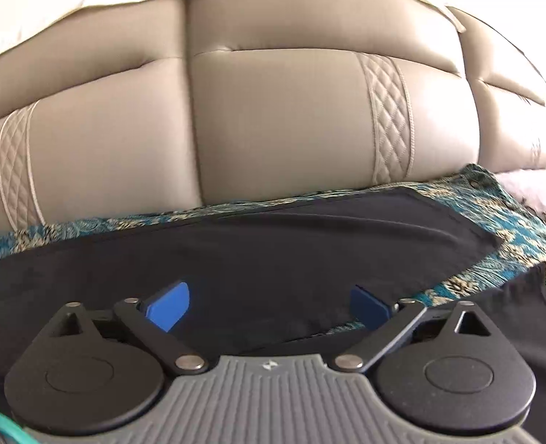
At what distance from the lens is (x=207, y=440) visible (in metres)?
0.034

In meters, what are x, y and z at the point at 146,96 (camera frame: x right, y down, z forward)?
(-0.196, -0.193, 0.358)

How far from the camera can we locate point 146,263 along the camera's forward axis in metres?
0.264

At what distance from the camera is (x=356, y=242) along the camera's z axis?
0.907ft

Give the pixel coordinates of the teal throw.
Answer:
(522, 237)

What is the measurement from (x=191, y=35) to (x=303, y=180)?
323mm

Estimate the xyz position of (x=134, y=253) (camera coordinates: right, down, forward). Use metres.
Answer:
(-0.157, 0.036, 0.281)

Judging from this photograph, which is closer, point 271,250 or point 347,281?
point 347,281

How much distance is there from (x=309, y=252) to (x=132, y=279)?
179mm

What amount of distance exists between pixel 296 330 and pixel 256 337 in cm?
2.9

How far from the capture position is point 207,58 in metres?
0.381

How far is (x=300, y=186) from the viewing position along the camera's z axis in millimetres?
435

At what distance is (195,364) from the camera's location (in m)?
0.056

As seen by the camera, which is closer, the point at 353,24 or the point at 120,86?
the point at 120,86

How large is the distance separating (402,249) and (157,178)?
350 mm

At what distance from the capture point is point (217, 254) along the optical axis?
274mm

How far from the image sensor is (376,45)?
0.415m

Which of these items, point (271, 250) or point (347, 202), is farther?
point (347, 202)
